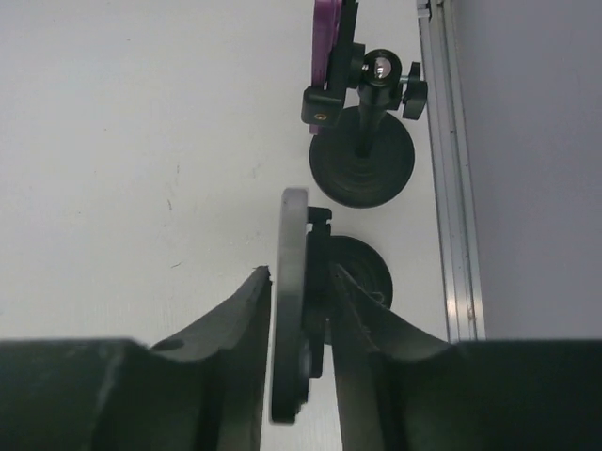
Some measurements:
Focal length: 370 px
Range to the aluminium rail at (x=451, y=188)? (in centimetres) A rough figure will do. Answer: It's about 39 centimetres away.
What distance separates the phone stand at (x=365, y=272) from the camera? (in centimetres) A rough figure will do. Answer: The camera is 37 centimetres from the phone stand at (x=365, y=272).
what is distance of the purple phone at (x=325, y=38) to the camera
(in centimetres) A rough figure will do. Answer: It's roughly 18 centimetres from the lens.
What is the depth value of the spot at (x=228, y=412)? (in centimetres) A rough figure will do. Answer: Somewhere near 6 centimetres.
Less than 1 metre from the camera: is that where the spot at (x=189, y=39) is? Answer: yes
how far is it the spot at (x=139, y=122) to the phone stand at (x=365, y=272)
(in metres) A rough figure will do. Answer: Around 0.31 metres.
